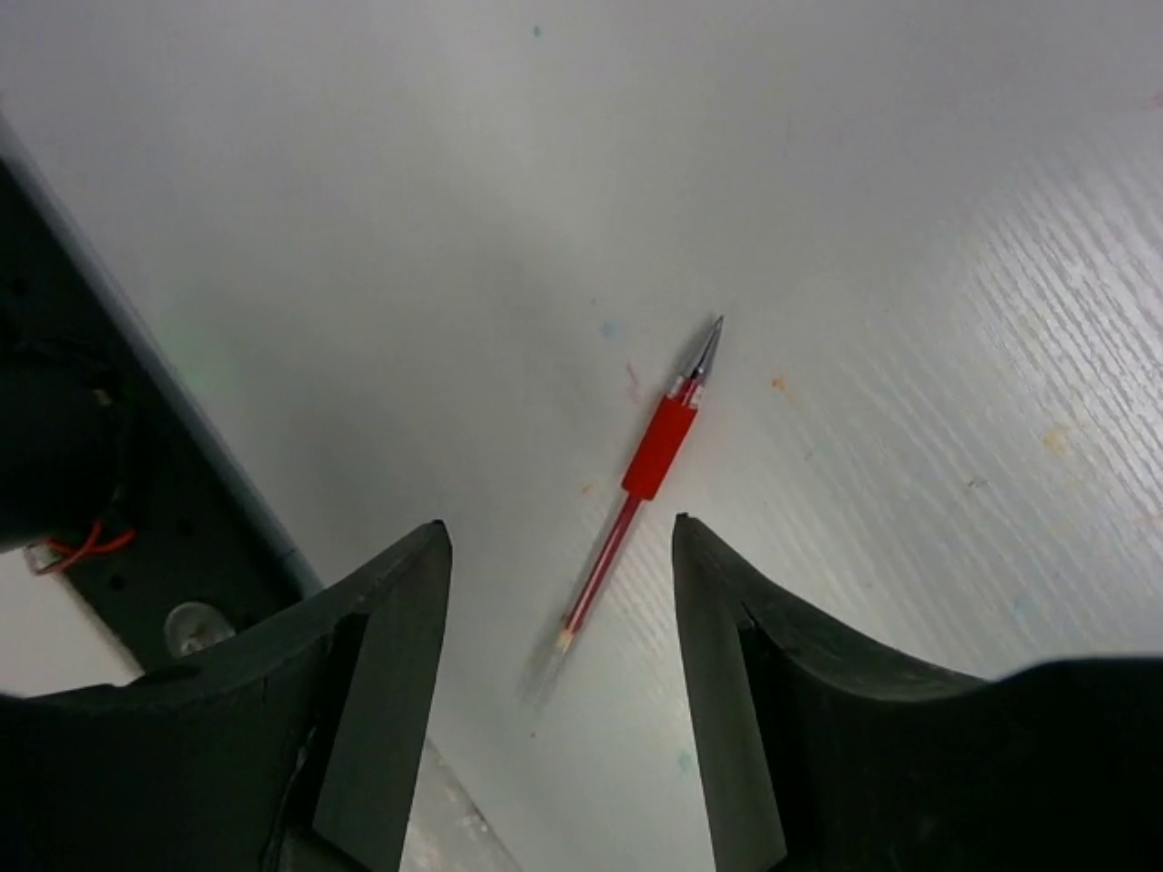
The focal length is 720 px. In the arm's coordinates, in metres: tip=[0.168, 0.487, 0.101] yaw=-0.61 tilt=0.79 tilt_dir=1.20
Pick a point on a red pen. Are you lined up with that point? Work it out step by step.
Red pen: pixel (667, 427)
Going straight down, the gripper lands at: (619, 484)
Offset right in the picture ~ 0.014 m
Offset up in the picture ~ 0.017 m
Picture right, in the arm's axes = (cos(yaw), sin(yaw)) = (cos(-0.61), sin(-0.61)) = (0.820, -0.573)
Picture up, in the arm's axes = (-sin(yaw), cos(yaw)) = (0.573, 0.820)
Move = offset right * picture right + offset up * picture up = 0.014 * (0.820, -0.573) + 0.017 * (0.573, 0.820) = (0.021, 0.006) m
Goal = tip + move = (0.168, 0.487) + (0.021, 0.006) = (0.189, 0.493) m
Distance to move = sqrt(0.021**2 + 0.006**2) = 0.022 m
Lined up (within 0.02 m)? 0.022 >= 0.02, so no
